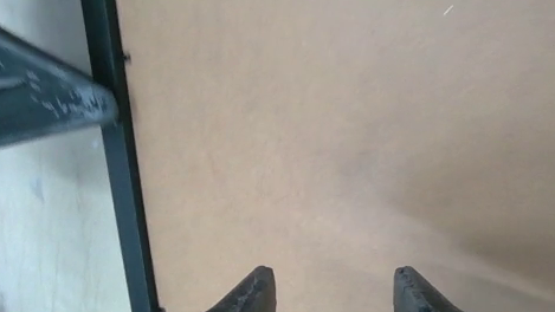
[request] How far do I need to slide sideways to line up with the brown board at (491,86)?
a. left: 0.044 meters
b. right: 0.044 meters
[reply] b
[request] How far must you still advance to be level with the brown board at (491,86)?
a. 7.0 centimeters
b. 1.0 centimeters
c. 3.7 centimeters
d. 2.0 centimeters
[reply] c
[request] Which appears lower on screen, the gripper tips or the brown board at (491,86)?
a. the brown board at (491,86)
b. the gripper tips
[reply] b
